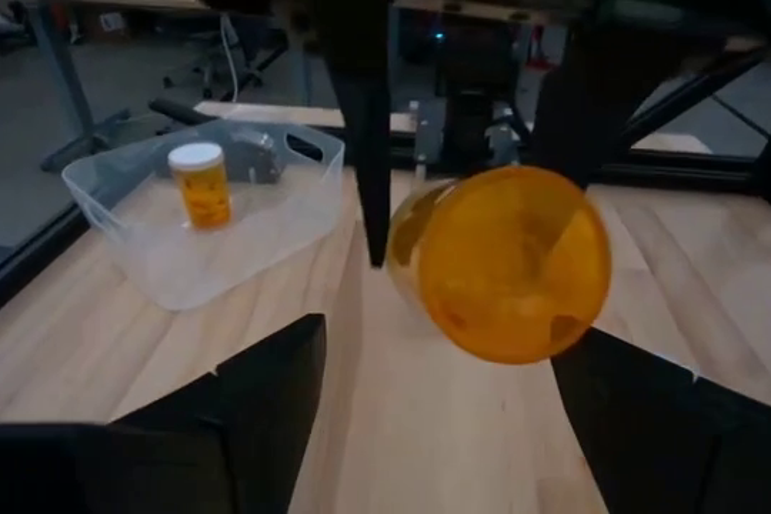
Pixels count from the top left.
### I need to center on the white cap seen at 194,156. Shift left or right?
Left, that's it.

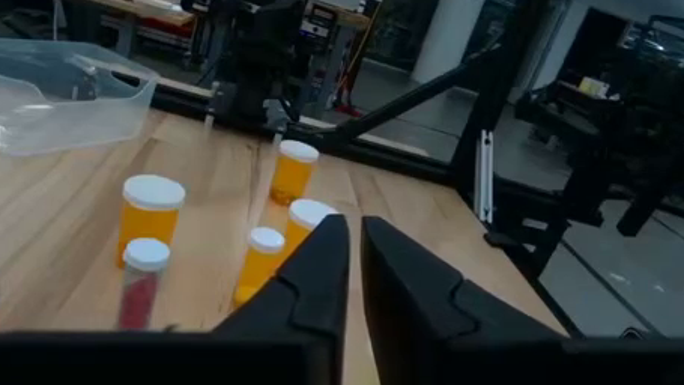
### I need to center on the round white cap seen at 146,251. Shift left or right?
Left, that's it.

